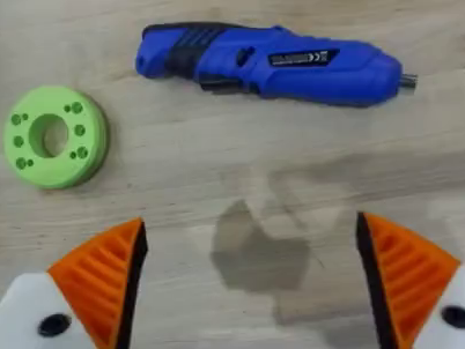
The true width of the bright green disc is 8.9 centimeters.
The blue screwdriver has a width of 5.2 centimeters.
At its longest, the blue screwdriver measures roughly 21.7 centimeters.
